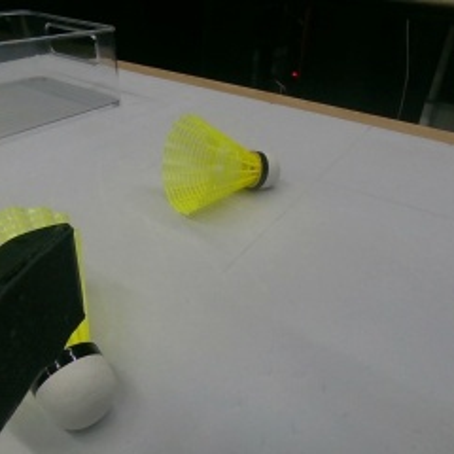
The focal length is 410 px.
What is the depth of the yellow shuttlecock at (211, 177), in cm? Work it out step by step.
True size ≈ 5.3 cm
Opposite edges: (194, 211), (232, 139)
Size in pixels = √((232 − 194)² + (211 − 139)²) = 81 px
Distance from the camera = focal length × true size / size in pixels = 410 × 5.3 / 81 = 26.8 cm
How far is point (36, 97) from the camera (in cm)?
36.8
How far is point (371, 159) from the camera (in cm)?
36.3
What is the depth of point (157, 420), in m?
0.156
